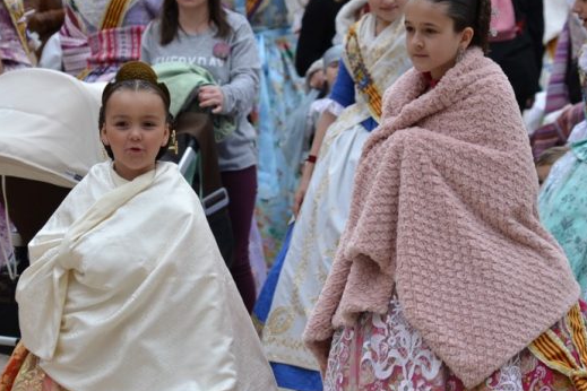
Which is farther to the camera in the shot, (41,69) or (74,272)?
(41,69)

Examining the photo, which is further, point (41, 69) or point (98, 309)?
point (41, 69)

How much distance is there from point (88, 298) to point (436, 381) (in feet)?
3.23

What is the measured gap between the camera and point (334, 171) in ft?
28.4

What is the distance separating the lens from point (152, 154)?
6.47 m

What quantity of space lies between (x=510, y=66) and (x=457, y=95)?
5725 mm

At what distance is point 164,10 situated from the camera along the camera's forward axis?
980 cm

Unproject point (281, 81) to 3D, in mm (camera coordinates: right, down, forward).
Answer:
(-70, -639, 12612)

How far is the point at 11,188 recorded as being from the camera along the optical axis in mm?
8828

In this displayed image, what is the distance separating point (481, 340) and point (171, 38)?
13.4 ft

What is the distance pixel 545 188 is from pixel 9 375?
8.81 ft

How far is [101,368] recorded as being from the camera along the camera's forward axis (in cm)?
609

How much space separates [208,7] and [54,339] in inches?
153

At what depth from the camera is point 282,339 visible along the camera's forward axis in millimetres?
8755

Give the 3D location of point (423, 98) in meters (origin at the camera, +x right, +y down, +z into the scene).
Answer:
(0.36, -0.27, 6.23)

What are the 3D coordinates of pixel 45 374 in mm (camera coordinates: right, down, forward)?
(-689, 499, 6241)

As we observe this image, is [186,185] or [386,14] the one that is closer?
[186,185]

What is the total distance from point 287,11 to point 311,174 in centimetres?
397

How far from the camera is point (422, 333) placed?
5.95 meters

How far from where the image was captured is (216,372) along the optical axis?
607 centimetres

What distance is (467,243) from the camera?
6030 mm
